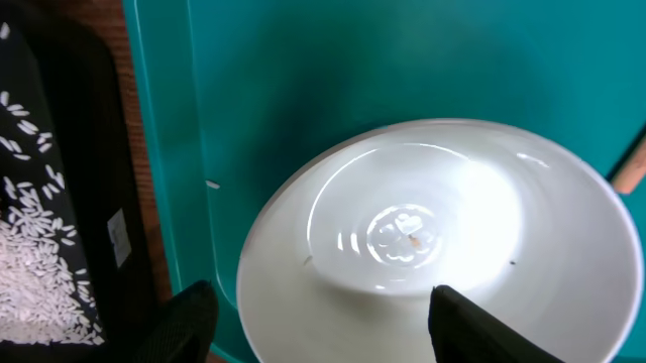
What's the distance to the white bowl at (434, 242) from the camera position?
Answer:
Somewhere near 14.2 cm.
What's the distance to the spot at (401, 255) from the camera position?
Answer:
Somewhere near 14.5 cm.
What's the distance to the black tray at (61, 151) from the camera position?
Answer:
Somewhere near 10.2 cm.
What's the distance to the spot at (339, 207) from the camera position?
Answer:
Somewhere near 13.9 cm.
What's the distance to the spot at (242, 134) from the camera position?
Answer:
Somewhere near 13.4 cm.
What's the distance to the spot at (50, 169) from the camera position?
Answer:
Somewhere near 14.7 cm.
